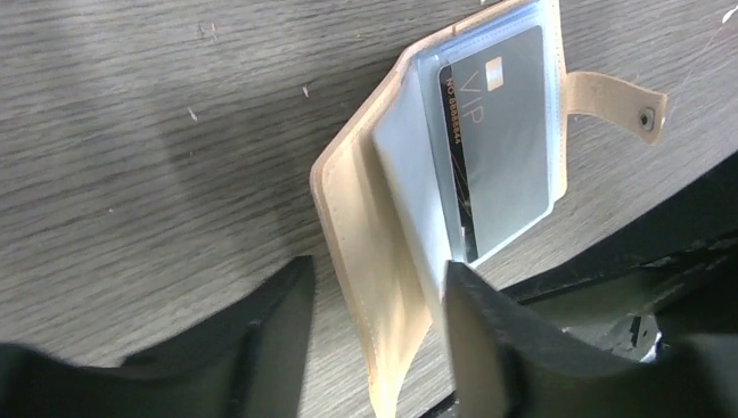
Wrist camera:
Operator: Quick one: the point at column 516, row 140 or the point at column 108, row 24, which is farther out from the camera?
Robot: The point at column 516, row 140.
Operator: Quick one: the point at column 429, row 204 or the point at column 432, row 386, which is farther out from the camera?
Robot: The point at column 432, row 386.
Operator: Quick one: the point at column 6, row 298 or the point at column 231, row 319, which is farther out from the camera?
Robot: The point at column 6, row 298.
